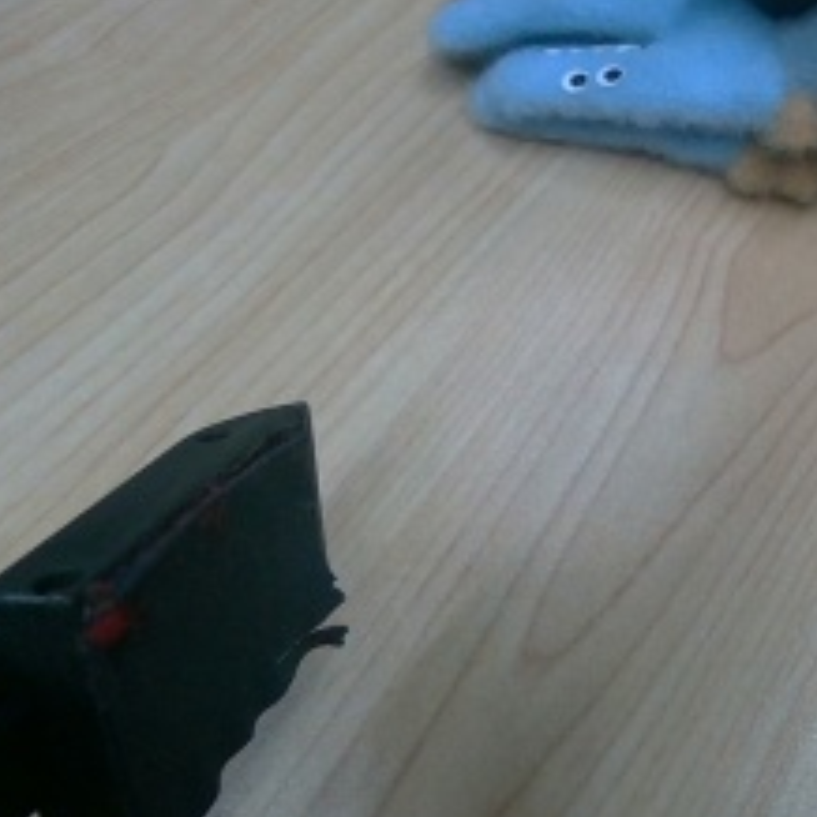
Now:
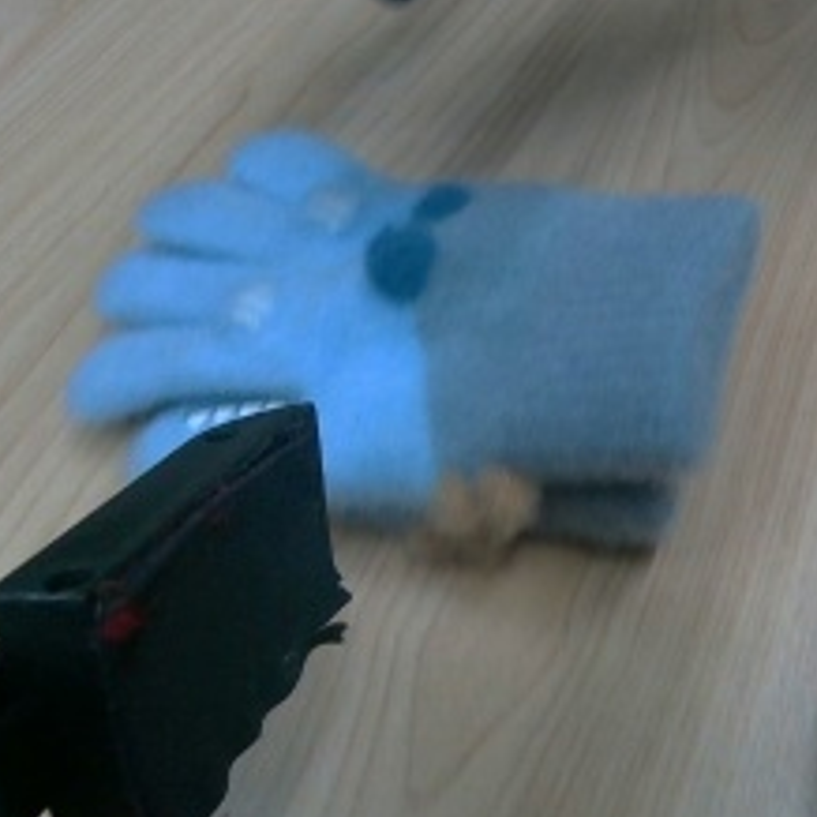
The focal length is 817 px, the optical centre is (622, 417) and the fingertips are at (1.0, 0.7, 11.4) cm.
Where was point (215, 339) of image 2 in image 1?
out of view
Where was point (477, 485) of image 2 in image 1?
out of view
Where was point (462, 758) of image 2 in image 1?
[771, 337]
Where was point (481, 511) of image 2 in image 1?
out of view
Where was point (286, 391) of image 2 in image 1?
[640, 32]
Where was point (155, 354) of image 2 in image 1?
out of view
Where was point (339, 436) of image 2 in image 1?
[687, 68]
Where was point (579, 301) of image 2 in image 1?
out of view
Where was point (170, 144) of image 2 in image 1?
out of view
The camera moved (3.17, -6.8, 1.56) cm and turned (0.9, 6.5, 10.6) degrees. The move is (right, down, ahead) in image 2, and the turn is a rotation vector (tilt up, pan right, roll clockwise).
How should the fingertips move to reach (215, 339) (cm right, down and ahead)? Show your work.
In image 1: out of view, so can't triangulate
Estimated depth ≈ 15.4 cm
Right of the camera = (x - centre x) * depth / focal length = (215 - 622) * 15.4 / 817 = -7.7 cm
Down from the camera = (y - centre y) * depth / focal length = (339 - 417) * 15.4 / 817 = -1.5 cm
From the fingertips = (right, down, depth) - fingertips = (-7.7, -1.5, 15.4) - (1.0, 0.7, 11.4) = (-8.7, -2.2, 4.0) cm
Would closing now pinch that exact spot? no
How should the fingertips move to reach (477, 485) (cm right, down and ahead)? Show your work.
In image 1: out of view, so can't triangulate
Estimated depth ≈ 13.0 cm
Right of the camera = (x - centre x) * depth / focal length = (477 - 622) * 13.0 / 817 = -2.3 cm
Down from the camera = (y - centre y) * depth / focal length = (485 - 417) * 13.0 / 817 = 1.1 cm
From the fingertips = (right, down, depth) - fingertips = (-2.3, 1.1, 13.0) - (1.0, 0.7, 11.4) = (-3.3, 0.4, 1.6) cm
Would closing now pinch that exact spot? maybe
